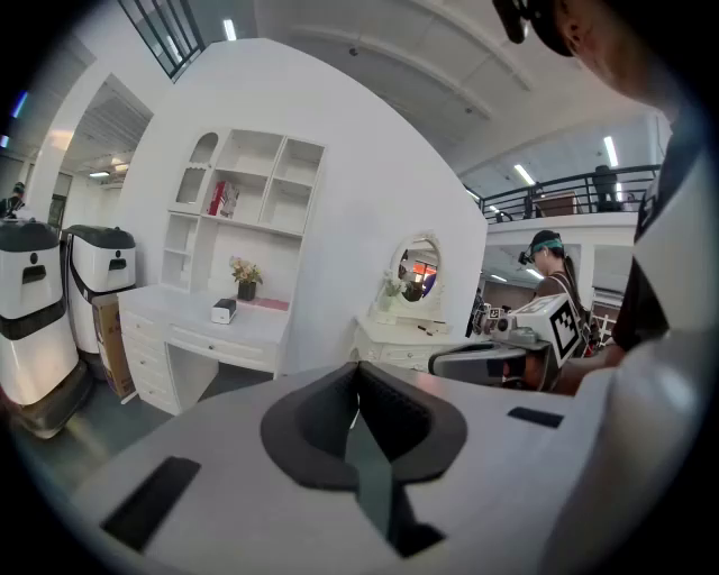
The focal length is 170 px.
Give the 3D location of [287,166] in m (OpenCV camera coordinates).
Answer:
(-0.532, -0.880, 1.078)

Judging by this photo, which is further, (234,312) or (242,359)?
(234,312)

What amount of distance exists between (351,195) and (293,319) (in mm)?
1074

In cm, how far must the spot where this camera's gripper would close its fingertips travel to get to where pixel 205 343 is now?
88.6

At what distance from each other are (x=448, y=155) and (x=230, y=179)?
5358mm

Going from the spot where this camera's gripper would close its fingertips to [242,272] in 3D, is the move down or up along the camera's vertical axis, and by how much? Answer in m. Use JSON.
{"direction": "up", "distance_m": 0.116}

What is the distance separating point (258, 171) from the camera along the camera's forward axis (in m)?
1.049

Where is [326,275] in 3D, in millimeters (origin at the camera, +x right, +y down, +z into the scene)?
(-242, -57, 1295)

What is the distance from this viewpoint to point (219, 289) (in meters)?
1.093

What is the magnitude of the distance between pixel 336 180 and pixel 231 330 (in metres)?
1.226

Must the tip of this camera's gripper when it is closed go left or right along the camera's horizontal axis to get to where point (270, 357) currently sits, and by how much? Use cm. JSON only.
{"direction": "left", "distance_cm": 40.9}

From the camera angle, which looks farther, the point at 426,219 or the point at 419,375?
the point at 426,219

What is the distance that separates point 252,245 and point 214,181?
52.9 centimetres

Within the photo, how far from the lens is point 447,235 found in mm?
1543

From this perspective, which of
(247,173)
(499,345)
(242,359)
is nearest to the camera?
(499,345)

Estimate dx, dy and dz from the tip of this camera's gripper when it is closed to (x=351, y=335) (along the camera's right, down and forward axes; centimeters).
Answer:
(-6.4, 39.9, 131.4)

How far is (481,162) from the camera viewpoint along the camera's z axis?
11.192 feet

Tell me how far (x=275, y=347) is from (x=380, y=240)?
1.088 m

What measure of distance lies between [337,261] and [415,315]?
794 mm

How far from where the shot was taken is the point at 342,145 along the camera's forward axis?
3.798ft

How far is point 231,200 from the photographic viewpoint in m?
0.981

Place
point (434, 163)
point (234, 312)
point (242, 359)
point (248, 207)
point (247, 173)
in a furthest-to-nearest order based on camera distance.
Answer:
point (434, 163)
point (248, 207)
point (247, 173)
point (234, 312)
point (242, 359)

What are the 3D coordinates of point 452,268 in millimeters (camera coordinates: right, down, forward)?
(974, -145, 1609)

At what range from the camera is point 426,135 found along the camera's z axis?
3392mm

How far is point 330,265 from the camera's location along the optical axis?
4.242 feet

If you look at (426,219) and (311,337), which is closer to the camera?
(311,337)

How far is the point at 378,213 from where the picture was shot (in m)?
1.329
